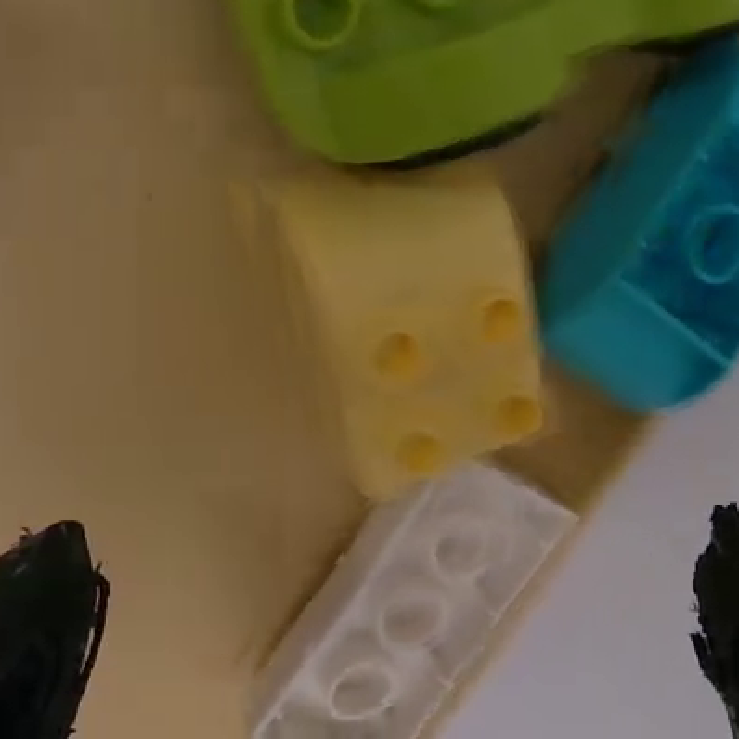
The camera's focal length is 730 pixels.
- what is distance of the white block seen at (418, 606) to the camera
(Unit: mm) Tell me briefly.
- Somewhere near 130 mm.
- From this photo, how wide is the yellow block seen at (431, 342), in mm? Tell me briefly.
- Something like 34 mm.
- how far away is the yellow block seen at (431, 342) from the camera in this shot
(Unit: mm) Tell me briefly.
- 105 mm.
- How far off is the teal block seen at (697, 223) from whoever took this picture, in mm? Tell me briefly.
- Looks like 115 mm.
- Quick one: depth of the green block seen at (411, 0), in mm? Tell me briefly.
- About 90 mm from the camera.
